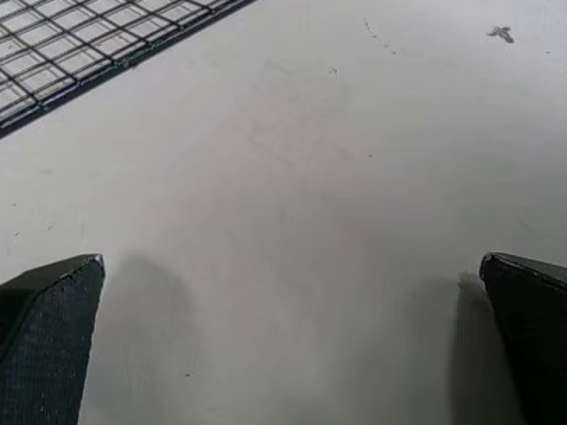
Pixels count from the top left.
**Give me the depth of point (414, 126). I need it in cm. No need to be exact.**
14 cm

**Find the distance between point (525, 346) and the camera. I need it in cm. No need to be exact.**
9 cm

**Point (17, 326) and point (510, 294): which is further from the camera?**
point (510, 294)

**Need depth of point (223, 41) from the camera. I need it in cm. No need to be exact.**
16 cm

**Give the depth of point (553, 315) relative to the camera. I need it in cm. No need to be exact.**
8 cm

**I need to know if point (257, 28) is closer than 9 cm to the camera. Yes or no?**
no

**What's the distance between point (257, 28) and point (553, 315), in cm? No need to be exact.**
12 cm

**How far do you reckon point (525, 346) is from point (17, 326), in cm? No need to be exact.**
7 cm

